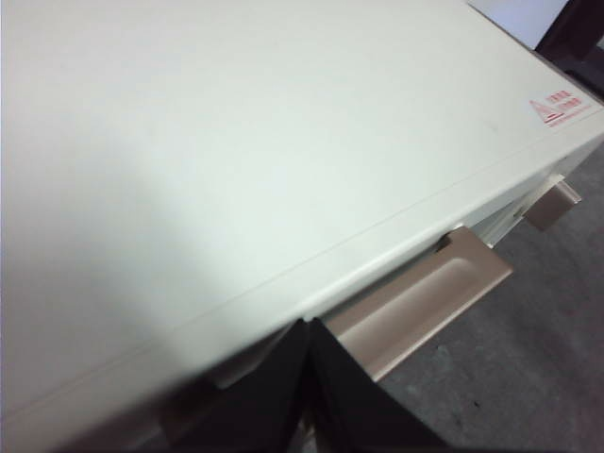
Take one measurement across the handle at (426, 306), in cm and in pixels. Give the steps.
Physical size ≈ 2.3 cm
Endpoints: (400, 274), (442, 327)
Size in the image = √((442 - 400)² + (327 - 274)²) = 68 px
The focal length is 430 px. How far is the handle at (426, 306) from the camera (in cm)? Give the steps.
Distance from the camera = focal length · physical size / size in the image = 430 · 2.3 / 68 = 14.5 cm
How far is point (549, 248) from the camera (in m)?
0.482
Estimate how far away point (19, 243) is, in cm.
11.6
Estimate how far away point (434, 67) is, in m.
0.223
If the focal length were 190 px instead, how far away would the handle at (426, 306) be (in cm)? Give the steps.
Distance from the camera = focal length · physical size / size in the image = 190 · 2.3 / 68 = 6.4 cm
